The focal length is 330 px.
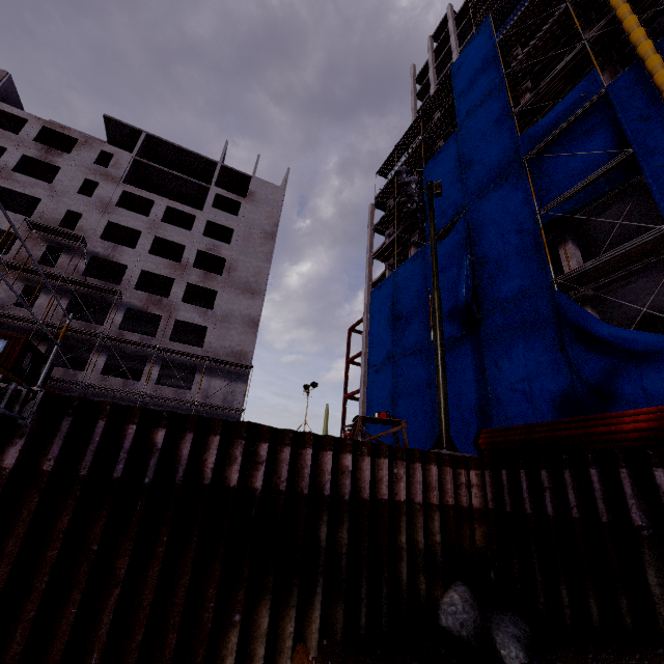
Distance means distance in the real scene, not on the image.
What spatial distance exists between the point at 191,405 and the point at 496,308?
80.2ft

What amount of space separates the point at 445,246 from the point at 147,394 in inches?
968

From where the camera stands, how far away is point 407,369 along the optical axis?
23.0m

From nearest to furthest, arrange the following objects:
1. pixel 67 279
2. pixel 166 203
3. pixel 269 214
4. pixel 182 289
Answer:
1. pixel 67 279
2. pixel 182 289
3. pixel 166 203
4. pixel 269 214

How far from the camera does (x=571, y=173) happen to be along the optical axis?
15.8 meters

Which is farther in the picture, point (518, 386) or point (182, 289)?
point (182, 289)

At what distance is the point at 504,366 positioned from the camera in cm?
1590

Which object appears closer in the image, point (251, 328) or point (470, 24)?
point (251, 328)

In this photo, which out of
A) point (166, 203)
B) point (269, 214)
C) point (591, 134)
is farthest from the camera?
point (269, 214)

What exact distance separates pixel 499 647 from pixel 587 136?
1968cm

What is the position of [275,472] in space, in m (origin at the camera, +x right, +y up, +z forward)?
(-1.18, -2.95, 6.96)

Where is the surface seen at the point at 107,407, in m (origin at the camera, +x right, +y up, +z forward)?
(-4.07, -1.36, 6.02)

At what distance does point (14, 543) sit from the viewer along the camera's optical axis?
194 inches

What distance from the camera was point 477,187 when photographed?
21.0 m

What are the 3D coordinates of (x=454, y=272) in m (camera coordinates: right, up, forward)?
(7.59, 3.68, 20.50)

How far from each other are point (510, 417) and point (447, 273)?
982 cm

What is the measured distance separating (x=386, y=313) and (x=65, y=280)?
86.3 feet

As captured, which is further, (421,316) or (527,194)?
(421,316)

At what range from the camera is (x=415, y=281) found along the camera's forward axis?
81.5 ft

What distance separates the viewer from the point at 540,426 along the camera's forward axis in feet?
25.6

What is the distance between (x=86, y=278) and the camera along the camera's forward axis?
28484 mm

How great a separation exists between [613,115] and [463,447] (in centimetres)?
1659

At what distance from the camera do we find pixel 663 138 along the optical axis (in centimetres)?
1219
